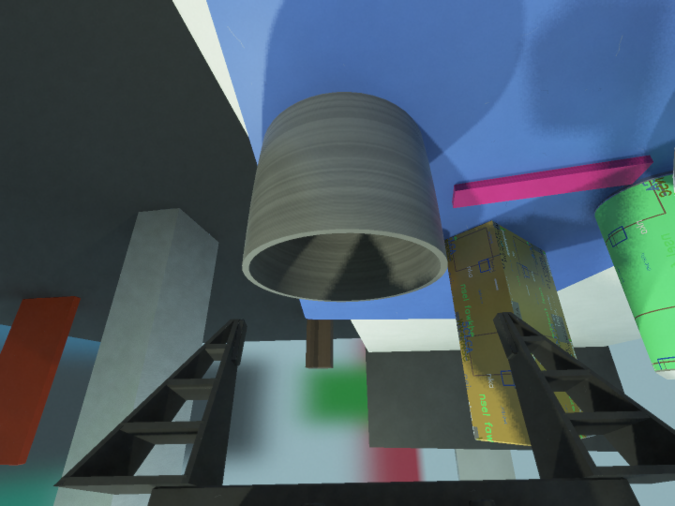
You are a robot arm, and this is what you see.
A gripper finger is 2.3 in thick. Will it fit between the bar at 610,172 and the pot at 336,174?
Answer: no
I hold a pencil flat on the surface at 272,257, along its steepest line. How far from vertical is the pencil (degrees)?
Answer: ~1 degree
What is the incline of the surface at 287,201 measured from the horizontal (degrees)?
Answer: ~89 degrees
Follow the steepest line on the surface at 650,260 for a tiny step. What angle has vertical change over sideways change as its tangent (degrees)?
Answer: ~90 degrees
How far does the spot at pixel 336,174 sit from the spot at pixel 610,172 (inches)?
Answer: ~7.2 in
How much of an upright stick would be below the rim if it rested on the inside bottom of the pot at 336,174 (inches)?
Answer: ~2.8 in
